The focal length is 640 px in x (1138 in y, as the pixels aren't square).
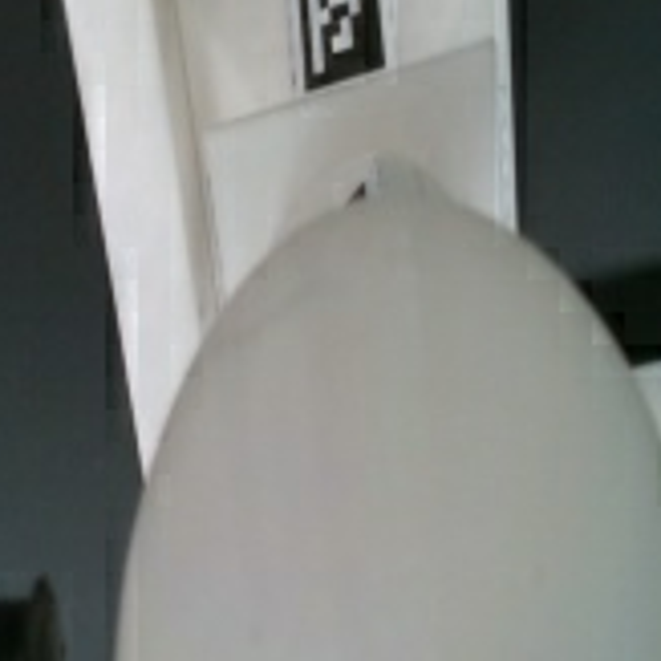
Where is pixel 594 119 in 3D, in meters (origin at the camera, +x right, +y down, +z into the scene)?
(0.073, -0.033, 0.181)

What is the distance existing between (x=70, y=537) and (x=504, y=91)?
0.507 ft

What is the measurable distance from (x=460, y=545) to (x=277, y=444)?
19 millimetres

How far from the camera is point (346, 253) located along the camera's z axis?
0.070m

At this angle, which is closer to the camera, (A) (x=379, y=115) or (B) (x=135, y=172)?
(A) (x=379, y=115)

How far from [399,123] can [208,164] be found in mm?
36

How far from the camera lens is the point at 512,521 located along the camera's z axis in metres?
0.063

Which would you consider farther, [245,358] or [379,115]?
[379,115]

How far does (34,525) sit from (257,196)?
129mm

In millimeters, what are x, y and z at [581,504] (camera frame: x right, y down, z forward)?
(24, 10, 64)

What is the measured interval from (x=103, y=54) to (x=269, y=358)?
0.336 ft

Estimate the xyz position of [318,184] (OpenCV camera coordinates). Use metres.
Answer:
(-0.002, -0.016, 0.120)

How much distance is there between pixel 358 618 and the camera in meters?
0.062

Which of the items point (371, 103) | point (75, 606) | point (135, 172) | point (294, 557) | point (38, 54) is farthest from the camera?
point (75, 606)

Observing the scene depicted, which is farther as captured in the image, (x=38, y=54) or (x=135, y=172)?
(x=38, y=54)

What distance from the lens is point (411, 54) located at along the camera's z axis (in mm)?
160

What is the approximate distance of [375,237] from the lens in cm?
7.0

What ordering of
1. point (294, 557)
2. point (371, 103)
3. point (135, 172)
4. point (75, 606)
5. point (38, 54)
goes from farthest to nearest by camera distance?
point (75, 606) > point (38, 54) > point (135, 172) > point (371, 103) > point (294, 557)

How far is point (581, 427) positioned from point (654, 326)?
146 millimetres

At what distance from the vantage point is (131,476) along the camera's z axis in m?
0.203

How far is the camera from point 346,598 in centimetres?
6.2

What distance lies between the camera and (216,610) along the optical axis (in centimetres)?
6.4

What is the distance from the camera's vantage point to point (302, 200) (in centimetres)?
12.1
